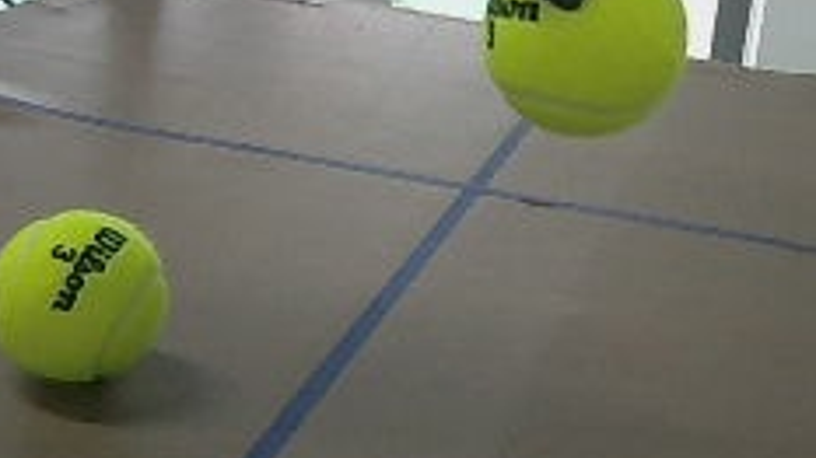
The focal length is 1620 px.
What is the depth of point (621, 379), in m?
0.722
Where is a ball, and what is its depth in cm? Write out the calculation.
Pixel: (71, 291)
Endpoints: (77, 211), (77, 382)
Size in pixels = 382 - 211 = 171 px
Real size ≈ 6.8 cm
Distance = focal length * real size / size in pixels = 1620 * 6.8 / 171 = 64.4 cm
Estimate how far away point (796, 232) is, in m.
0.937
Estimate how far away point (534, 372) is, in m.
0.718
